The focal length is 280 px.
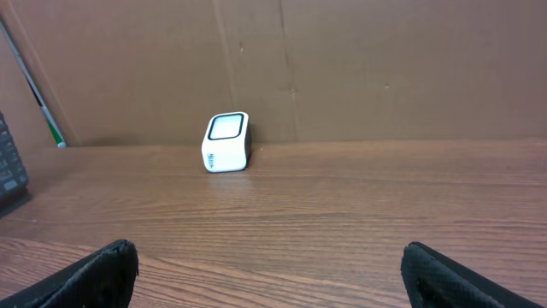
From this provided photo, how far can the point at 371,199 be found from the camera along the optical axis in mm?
415

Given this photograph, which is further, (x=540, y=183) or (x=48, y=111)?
(x=48, y=111)

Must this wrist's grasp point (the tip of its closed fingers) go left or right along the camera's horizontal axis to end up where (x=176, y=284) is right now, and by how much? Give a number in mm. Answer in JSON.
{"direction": "left", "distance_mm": 111}

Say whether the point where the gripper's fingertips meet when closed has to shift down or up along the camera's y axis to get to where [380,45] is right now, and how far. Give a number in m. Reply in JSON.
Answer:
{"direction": "up", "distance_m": 0.236}

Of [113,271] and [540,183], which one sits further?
[540,183]

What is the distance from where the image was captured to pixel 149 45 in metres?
0.674

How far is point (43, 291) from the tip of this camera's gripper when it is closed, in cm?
6.1

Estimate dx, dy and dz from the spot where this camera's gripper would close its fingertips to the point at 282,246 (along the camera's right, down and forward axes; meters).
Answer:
(0.015, 0.085, 0.261)

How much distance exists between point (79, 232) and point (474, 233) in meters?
0.572

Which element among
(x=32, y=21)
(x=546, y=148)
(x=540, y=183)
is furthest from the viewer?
(x=32, y=21)

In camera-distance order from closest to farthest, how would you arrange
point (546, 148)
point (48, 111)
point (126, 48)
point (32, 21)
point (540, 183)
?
1. point (540, 183)
2. point (546, 148)
3. point (126, 48)
4. point (32, 21)
5. point (48, 111)

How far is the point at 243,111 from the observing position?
672 millimetres

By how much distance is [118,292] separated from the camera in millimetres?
85

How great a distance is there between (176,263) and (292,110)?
40.1 centimetres

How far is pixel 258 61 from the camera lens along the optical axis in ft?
1.980

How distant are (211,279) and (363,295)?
0.558 ft

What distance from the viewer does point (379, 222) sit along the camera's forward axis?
368 mm

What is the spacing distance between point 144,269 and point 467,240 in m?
0.396

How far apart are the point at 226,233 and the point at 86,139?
2.525 ft

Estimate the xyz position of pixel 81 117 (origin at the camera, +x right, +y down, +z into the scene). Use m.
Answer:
(-0.601, -0.112, 0.872)

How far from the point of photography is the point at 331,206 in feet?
1.359

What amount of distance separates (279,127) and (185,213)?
306 millimetres

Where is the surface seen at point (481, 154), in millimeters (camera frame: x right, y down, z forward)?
(371, 3, 483)

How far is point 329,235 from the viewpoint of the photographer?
0.361 m

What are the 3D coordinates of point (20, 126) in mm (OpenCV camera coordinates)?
(-810, -86, 886)

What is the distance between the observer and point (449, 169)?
454 mm

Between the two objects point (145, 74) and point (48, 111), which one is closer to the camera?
point (145, 74)
